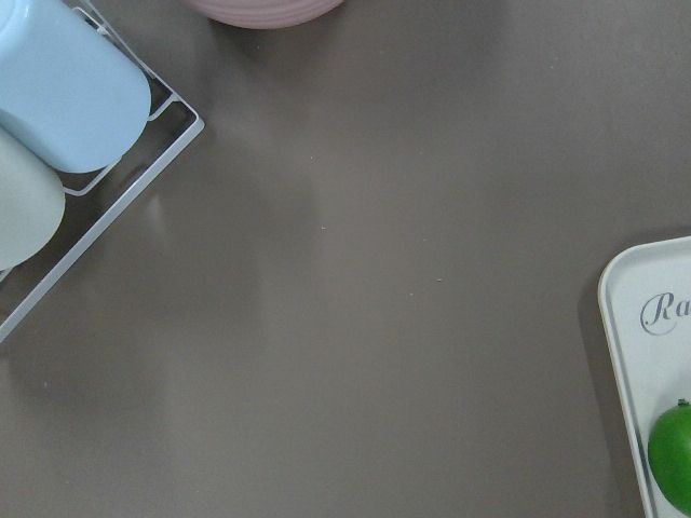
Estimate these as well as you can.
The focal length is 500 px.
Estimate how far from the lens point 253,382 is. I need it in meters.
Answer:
0.352 meters
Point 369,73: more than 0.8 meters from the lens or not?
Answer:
no
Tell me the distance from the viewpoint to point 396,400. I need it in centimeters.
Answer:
34.8 centimeters
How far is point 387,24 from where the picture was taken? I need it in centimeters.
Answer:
37.9 centimeters
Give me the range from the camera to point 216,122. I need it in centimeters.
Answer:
37.4 centimeters
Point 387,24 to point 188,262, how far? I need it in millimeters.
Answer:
232 millimeters
